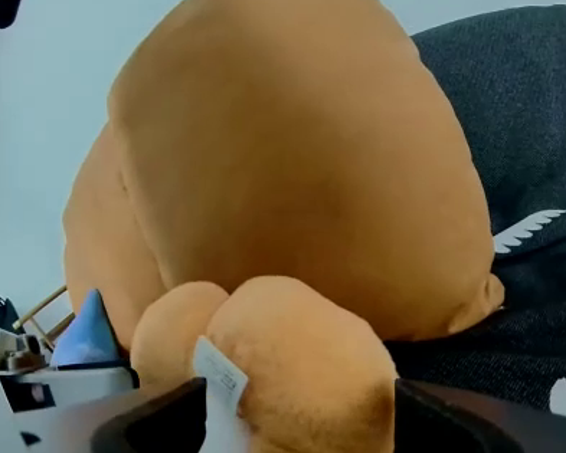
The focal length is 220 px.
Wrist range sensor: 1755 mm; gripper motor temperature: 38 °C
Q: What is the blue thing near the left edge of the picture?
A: A blue cone-shaped object
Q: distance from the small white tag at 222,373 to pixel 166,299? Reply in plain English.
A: Around 10.9 centimeters.
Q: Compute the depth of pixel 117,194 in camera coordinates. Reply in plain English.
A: That's 31.6 centimeters.
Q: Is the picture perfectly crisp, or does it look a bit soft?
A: It looks a bit soft, with fine details smoothed over.
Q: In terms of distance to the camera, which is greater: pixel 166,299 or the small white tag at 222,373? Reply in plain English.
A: pixel 166,299
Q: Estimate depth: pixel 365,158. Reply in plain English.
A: It's about 12.9 centimeters away.
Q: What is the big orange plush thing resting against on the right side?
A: It is resting against dark, denim-like fabric.
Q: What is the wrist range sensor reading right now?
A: 1755 mm
